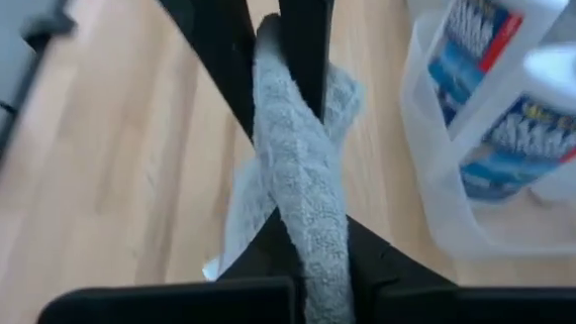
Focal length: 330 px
direct distance the grey cloth at x=296, y=171–the spot at x=242, y=101: 0.02 meters
estimated depth of the spot at x=66, y=88: 0.33 meters
the grey cloth at x=296, y=171 z distance from camera: 0.08 meters
the spot at x=385, y=114 rearward offset from the spot at x=242, y=101: 0.23 meters
depth to the spot at x=402, y=258: 0.07 meters
